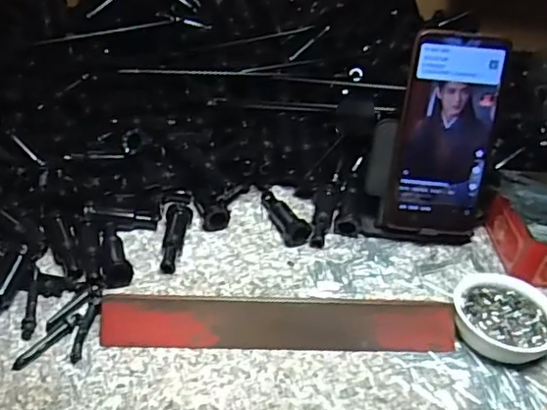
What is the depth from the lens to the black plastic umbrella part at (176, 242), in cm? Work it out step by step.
Opposite edges: (181, 203), (164, 274)
True span parallel to the image plane ≈ 6.3 cm
Apparent span = √((181 − 164)² + (274 − 203)²) = 73 px
Focal length ≈ 580 px
Distance = focal length × true span ÷ apparent span = 580 × 6.3 ÷ 73 = 50.1 cm
